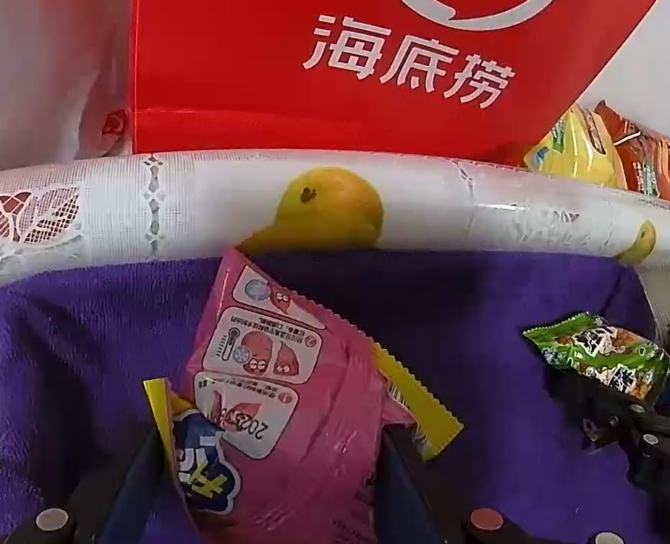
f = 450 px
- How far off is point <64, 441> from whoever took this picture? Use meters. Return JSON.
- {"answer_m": 0.113}
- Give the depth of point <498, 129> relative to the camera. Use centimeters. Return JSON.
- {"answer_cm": 21.5}
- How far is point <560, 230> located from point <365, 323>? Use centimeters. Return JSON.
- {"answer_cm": 11.8}
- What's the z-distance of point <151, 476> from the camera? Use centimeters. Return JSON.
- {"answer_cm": 8.7}
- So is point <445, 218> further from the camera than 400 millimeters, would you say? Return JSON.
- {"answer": false}
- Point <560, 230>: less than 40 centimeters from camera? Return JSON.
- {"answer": true}
